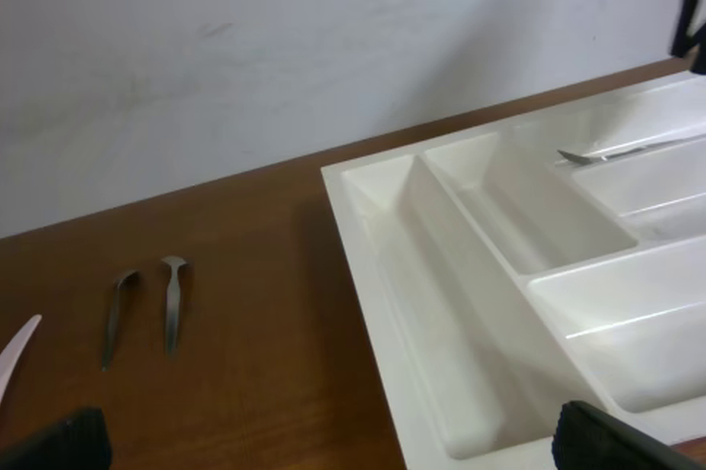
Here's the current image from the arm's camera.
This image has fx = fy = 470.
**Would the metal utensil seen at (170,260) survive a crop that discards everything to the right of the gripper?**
yes

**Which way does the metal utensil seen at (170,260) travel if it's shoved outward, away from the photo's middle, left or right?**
left

